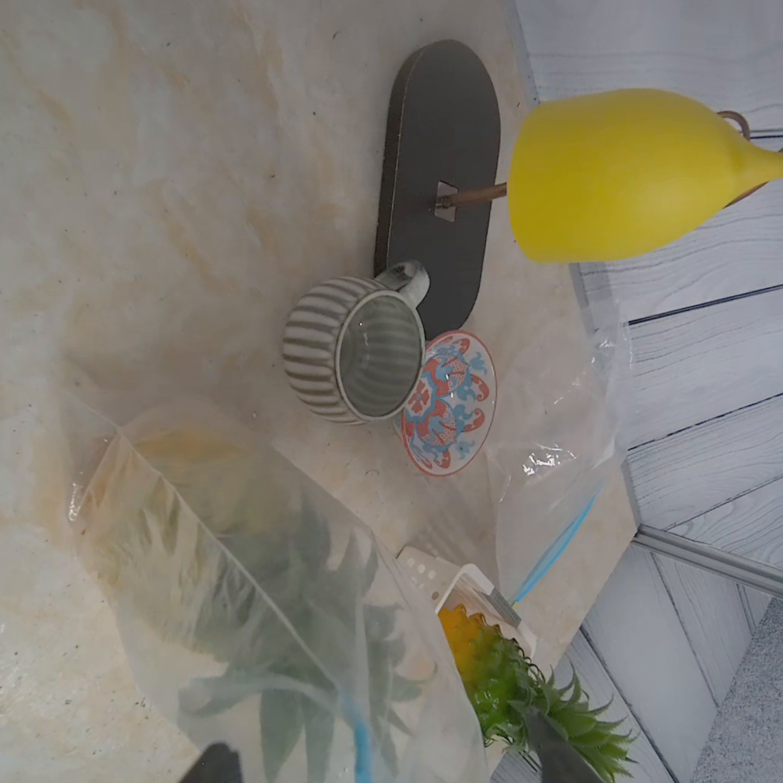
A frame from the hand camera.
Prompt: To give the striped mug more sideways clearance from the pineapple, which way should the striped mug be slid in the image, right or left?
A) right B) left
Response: B

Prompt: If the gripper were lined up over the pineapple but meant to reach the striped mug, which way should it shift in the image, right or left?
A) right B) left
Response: B

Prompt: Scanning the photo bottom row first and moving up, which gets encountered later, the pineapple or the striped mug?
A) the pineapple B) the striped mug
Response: B

